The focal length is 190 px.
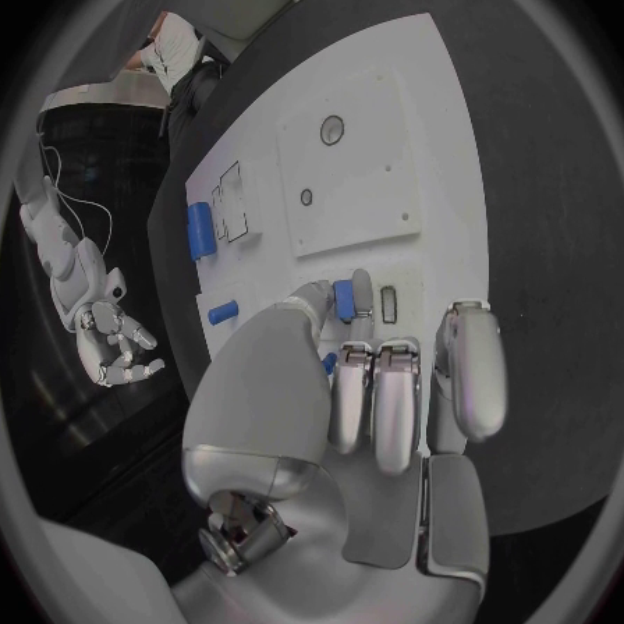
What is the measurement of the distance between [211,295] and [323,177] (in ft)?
0.70

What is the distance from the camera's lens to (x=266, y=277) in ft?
0.69

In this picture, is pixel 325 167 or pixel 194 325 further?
pixel 194 325

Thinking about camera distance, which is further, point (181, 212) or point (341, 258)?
point (181, 212)

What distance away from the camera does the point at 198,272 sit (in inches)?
11.74

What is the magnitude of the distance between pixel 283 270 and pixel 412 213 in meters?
0.13

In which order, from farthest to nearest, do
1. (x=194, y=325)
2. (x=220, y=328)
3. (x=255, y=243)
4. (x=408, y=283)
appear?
(x=194, y=325) > (x=220, y=328) > (x=255, y=243) > (x=408, y=283)

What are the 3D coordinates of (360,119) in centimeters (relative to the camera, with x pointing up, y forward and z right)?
(12.0, 11.6, 3.5)

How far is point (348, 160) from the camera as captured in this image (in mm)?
128

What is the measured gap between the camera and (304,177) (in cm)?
15.2

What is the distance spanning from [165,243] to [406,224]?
525 mm

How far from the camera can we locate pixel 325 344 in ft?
0.61

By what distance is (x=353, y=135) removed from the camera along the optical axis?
12.2 cm

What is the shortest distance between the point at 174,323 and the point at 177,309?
6.7 cm

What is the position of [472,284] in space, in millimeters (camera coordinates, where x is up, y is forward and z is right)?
(17, 107, 116)

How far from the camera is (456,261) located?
0.11m

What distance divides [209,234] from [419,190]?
254mm

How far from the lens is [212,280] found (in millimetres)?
277

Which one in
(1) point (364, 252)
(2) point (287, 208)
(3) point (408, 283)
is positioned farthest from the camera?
(2) point (287, 208)

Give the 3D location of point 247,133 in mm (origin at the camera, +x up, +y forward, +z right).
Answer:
(171, 183, -79)

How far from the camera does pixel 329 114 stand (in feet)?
0.42

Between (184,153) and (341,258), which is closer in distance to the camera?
(341,258)

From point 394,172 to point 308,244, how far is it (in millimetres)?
86
